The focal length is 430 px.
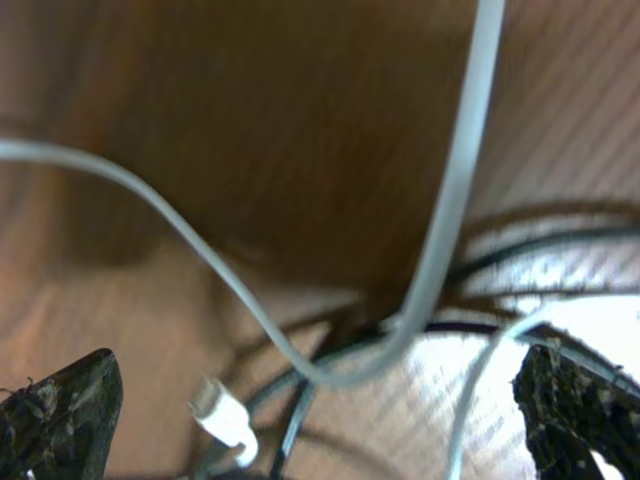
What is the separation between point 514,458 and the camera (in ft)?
0.435

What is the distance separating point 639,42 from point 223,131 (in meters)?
0.103

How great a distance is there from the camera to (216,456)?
0.491 feet

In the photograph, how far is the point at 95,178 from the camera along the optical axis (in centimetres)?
12.9

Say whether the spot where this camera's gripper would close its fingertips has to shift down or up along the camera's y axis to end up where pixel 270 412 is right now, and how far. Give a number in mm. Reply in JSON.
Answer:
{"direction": "down", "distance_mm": 22}

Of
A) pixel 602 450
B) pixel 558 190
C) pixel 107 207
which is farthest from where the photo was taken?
pixel 107 207

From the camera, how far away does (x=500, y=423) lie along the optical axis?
13.0 cm

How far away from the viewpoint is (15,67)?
123 mm

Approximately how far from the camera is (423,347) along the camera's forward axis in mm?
127

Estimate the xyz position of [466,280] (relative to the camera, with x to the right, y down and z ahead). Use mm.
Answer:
(40, 11, 120)

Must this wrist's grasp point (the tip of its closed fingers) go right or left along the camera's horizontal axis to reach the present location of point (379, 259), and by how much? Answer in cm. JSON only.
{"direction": "right", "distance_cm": 1.9}

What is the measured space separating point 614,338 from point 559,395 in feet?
0.173

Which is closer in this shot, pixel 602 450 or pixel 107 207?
pixel 602 450

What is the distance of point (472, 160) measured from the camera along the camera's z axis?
111 millimetres

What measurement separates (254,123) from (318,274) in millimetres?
46

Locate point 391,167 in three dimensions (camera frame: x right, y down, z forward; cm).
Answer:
(1.9, -1.9, 11.5)

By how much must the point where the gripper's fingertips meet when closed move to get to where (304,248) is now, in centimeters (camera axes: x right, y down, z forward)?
(-0.2, -3.2, 3.0)

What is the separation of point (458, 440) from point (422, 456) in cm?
1.3

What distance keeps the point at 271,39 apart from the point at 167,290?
0.080 meters

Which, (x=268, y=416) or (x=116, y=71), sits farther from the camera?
(x=268, y=416)

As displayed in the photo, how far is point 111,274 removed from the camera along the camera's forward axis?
13.7 cm

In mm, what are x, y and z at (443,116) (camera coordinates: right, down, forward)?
(31, -31, 110)

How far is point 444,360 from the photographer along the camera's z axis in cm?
12.7

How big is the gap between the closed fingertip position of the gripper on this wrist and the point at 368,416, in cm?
4.9

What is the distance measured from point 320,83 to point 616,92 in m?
0.071

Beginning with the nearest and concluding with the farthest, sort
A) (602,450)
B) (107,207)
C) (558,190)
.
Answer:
1. (602,450)
2. (558,190)
3. (107,207)

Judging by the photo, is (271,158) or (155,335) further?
(155,335)
